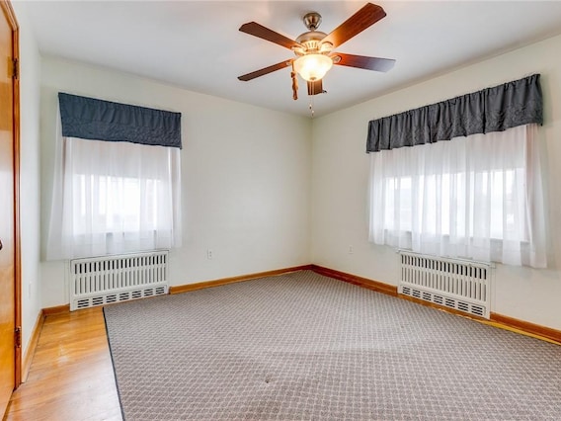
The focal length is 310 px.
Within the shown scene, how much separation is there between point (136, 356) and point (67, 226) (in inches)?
60.7

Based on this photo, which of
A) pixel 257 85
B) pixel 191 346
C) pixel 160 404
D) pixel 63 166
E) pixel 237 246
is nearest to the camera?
pixel 160 404

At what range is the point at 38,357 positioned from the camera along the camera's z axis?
7.49 feet

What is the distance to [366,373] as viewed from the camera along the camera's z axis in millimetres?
2082

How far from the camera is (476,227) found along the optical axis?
299 cm

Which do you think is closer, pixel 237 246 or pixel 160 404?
pixel 160 404

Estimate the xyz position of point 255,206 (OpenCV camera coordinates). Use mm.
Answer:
(-362, -65, 4542)

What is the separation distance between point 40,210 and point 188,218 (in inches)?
57.7

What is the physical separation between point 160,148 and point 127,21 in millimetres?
1430

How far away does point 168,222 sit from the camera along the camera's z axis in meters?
3.63

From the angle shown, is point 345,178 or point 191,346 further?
point 345,178

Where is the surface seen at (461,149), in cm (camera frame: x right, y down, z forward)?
(181, -61, 312)

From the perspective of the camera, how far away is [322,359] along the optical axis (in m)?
2.26

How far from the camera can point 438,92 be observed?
3.38m

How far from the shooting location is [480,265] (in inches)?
120

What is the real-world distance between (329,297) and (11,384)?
2.82m

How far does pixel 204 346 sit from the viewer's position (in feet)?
8.01

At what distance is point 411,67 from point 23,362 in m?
3.98

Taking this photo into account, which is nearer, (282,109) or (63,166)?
(63,166)

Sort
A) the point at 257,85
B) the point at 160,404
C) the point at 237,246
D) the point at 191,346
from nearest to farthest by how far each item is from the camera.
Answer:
the point at 160,404, the point at 191,346, the point at 257,85, the point at 237,246

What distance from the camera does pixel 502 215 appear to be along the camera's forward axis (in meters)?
2.83

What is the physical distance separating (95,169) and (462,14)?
11.4 ft

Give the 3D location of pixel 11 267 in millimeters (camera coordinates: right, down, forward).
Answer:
(-1491, 315, 1750)
